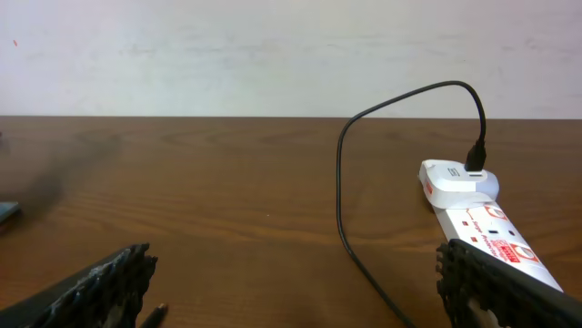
Q1. Compute the depth of the spot at column 391, row 150 in camera coordinates.
Options: 10.3 in | 18.4 in | 59.6 in | 33.2 in
A1. 18.4 in

Q2. Which one is farther, camera-wise: the spot at column 552, row 238 or the spot at column 337, row 39?
Options: the spot at column 337, row 39 | the spot at column 552, row 238
A2. the spot at column 337, row 39

Q3. How far is the spot at column 101, row 240 from me, looking through this camera?
Options: 6.3 in | 13.7 in | 1.3 in | 2.9 in
A3. 13.7 in

Q4. Of the two, the spot at column 401, row 271 and the spot at column 361, row 180, which is closest to the camera?
Options: the spot at column 361, row 180 | the spot at column 401, row 271
A4. the spot at column 401, row 271

